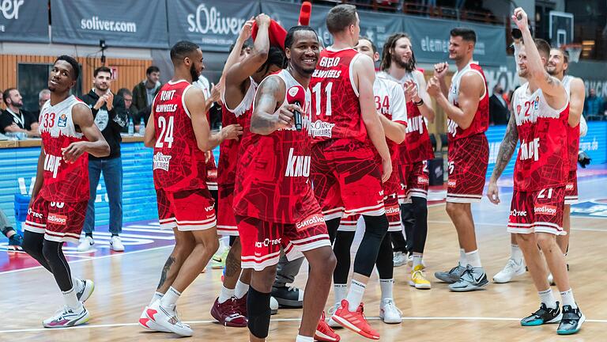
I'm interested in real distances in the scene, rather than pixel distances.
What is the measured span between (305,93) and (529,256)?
2.25 metres

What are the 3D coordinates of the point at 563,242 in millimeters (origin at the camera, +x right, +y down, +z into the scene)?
(2398, 661, 7922)

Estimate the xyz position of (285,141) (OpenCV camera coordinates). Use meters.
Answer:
(-0.10, -0.17, 5.00)

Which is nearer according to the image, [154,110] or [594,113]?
[154,110]

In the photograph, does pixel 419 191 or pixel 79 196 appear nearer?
pixel 79 196

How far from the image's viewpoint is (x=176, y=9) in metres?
15.5

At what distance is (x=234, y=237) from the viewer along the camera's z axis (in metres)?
6.90

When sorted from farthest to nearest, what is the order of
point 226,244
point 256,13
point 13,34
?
point 256,13 > point 13,34 > point 226,244

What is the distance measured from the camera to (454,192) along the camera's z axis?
7.58 meters

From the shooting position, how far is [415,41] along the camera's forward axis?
20.2 meters

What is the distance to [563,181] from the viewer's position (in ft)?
20.0

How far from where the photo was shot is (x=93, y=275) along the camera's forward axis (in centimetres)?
852

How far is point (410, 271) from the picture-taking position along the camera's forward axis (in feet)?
27.9

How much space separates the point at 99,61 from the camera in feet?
50.3

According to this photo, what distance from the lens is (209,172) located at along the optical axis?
24.6 feet

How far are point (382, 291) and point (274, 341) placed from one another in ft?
3.16

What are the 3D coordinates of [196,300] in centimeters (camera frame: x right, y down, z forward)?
(-91, 110, 728)

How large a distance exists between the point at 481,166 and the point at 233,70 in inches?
114

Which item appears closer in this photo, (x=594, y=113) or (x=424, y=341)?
(x=424, y=341)

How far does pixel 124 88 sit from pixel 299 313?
374 inches

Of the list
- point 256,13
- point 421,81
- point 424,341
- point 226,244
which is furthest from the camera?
point 256,13

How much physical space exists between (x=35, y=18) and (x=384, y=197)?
335 inches

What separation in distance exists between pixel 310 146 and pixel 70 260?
16.3ft
